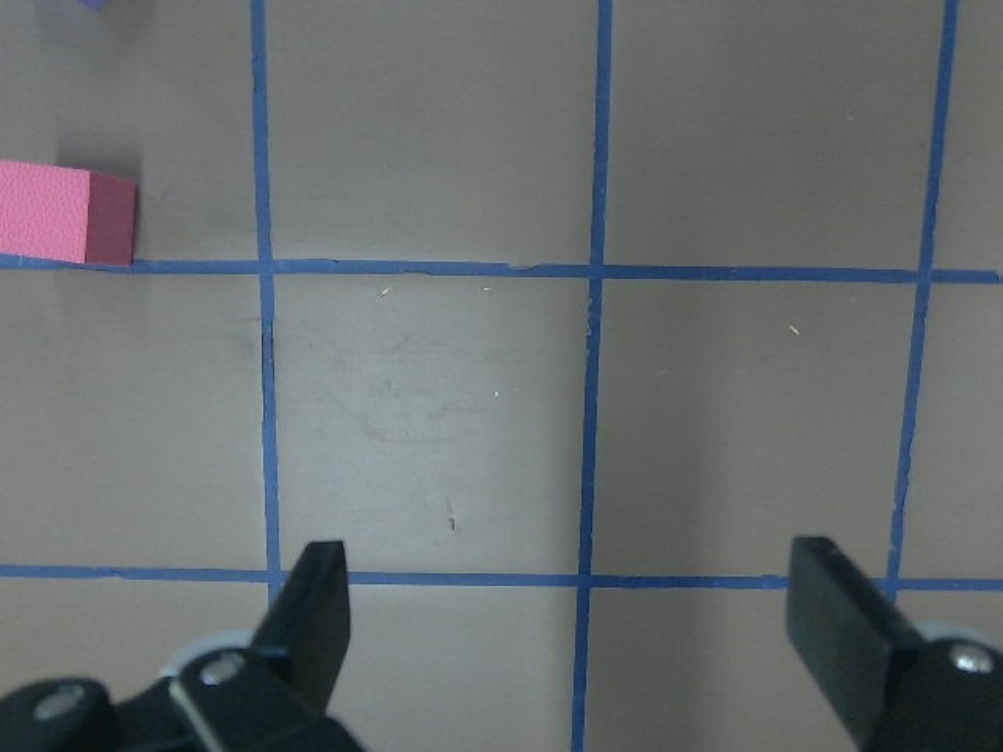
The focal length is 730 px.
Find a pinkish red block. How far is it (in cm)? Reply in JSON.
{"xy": [60, 212], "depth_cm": 46.5}
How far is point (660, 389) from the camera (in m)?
0.547
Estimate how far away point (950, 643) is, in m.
0.103
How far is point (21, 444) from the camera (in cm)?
54.9
